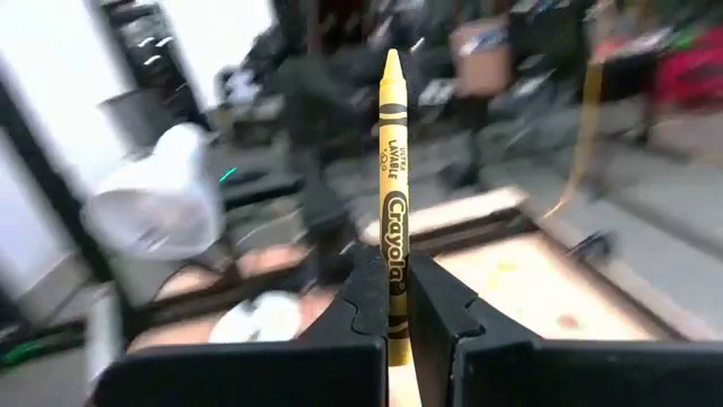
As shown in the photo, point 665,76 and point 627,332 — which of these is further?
point 665,76

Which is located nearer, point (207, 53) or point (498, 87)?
point (498, 87)

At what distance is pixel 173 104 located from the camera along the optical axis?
3.090m

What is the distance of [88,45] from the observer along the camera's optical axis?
271.7 centimetres

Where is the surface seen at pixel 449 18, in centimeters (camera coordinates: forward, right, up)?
(318.2, 70.2, 160.8)

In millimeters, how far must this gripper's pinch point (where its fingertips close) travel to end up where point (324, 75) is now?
182

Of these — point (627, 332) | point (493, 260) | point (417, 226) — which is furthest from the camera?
point (417, 226)

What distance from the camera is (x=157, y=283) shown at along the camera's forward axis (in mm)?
736

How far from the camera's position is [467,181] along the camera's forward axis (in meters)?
2.726

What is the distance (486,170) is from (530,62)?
1.099 meters

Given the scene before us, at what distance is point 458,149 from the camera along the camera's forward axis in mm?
3395

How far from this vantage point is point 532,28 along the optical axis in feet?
6.273

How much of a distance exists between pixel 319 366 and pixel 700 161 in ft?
10.890

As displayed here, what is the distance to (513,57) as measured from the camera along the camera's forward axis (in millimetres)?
1979

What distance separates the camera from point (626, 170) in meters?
2.540

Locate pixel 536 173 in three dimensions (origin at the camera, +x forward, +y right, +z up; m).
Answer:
(2.729, 1.252, 0.218)

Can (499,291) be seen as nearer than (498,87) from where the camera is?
Yes

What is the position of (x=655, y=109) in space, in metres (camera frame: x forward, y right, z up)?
(2.673, 2.120, 0.691)

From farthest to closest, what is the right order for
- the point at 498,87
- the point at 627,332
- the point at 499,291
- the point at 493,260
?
the point at 498,87
the point at 493,260
the point at 499,291
the point at 627,332

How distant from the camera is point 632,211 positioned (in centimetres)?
208.5

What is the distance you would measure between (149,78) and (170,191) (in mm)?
3290

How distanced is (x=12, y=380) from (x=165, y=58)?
302.5cm

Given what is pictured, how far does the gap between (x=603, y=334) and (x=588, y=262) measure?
0.425ft

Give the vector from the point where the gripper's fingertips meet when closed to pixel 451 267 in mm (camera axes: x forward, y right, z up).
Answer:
(520, 131, -92)

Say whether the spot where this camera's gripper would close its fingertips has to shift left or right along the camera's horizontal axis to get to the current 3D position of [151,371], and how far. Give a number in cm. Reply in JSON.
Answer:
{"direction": "left", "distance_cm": 3.1}

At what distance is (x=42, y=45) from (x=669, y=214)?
3999 mm

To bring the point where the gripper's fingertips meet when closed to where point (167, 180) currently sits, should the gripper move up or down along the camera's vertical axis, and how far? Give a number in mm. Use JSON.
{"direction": "up", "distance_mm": 41}
